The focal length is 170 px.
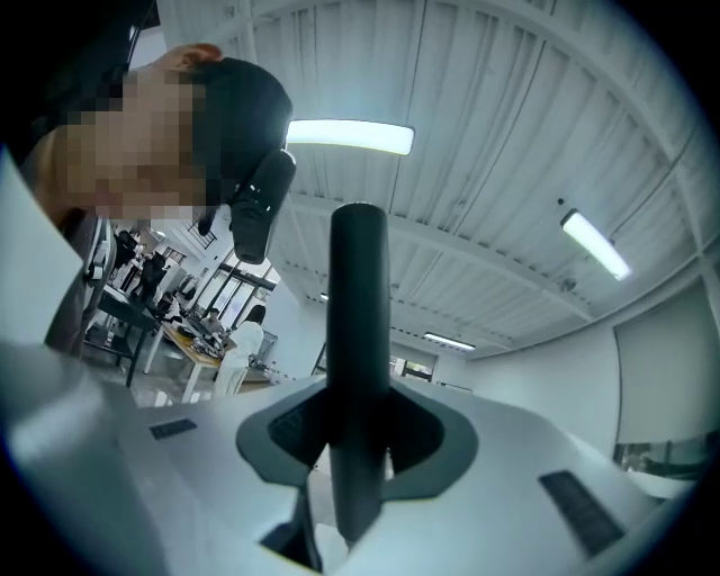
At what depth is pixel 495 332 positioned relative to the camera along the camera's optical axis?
2994 millimetres

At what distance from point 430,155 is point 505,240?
1118mm

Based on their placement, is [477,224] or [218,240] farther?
[218,240]

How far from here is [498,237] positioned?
141.3cm

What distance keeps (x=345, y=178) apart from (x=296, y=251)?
77.09 inches

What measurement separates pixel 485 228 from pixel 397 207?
912 mm

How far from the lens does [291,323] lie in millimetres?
4984

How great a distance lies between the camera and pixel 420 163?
46.27 inches

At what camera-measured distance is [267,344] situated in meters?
4.57

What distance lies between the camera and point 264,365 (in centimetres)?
427.7

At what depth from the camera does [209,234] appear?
19.958 ft

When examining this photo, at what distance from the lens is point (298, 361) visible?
14.756 feet

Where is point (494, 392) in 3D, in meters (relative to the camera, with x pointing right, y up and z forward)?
(3.063, -2.343, 2.993)

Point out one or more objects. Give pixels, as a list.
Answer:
- handle [361, 336]

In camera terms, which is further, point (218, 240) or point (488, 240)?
point (218, 240)

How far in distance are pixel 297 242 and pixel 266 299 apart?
388.8 cm

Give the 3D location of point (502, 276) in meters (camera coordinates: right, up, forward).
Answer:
(1.774, 0.185, 1.791)

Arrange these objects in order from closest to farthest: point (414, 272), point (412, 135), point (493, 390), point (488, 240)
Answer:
point (412, 135)
point (488, 240)
point (414, 272)
point (493, 390)
